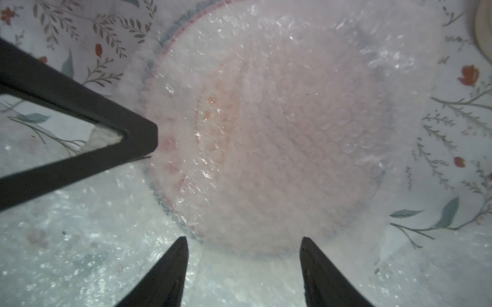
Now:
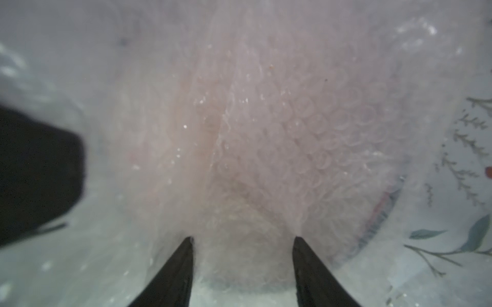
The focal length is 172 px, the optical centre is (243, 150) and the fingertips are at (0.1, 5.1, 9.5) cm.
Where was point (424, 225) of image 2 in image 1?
[405, 205]
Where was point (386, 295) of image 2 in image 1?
[374, 266]
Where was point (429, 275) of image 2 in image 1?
[410, 248]
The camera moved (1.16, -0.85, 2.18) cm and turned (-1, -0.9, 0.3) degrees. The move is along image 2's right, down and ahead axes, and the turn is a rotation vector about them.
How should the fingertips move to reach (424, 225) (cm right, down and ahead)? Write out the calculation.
In image 1: (405, 205)
Lens distortion: small
With the camera's turn undone = (405, 205) rotated by (1, 0.9, -0.3) degrees = (410, 202)
Shift in y = 202 - 225 = -23 px
Pixels from centre = 202 - 150 = 52 px
Depth = (focal length · move down - pixels from centre · move ahead) / shift = (172 · (-0.85) - 52 · 2.18) / (-23) = (-146.2 - 113.36) / (-23) = -259.56 / (-23) = 11.3 cm
Right of the camera ≈ 11.9 cm
Down from the camera ≈ 4.6 cm
From the fingertips = (right, down, depth) - fingertips = (11.9, 4.6, 11.3) - (0.1, 5.1, 9.5) = (11.8, -0.5, 1.8) cm
Between the fingers? no
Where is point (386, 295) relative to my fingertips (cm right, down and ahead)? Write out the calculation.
In image 1: (374, 266)
Lens distortion: small
With the camera's turn undone = (374, 266) rotated by (1, 0.9, -0.3) degrees = (377, 262)
Shift in y = 262 - 295 = -33 px
Pixels from centre = 262 - 150 = 112 px
Depth = (focal length · move down - pixels from centre · move ahead) / shift = (172 · (-0.85) - 112 · 2.18) / (-33) = (-146.2 - 244.16) / (-33) = -390.36 / (-33) = 11.8 cm
Right of the camera ≈ 9.8 cm
Down from the camera ≈ 9.3 cm
From the fingertips = (right, down, depth) - fingertips = (9.8, 9.3, 11.8) - (0.1, 5.1, 9.5) = (9.7, 4.2, 2.3) cm
Between the fingers? no
